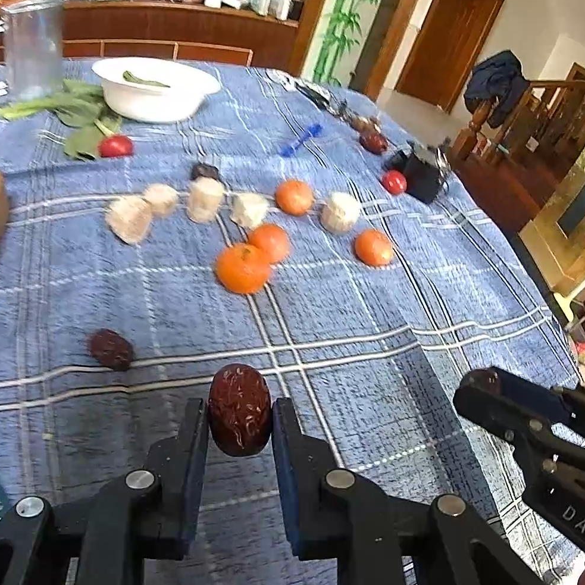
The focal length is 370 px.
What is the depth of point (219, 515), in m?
0.164
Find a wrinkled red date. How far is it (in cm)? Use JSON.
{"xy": [240, 399], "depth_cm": 11.5}
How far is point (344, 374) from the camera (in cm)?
23.0
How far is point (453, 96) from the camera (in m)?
3.682
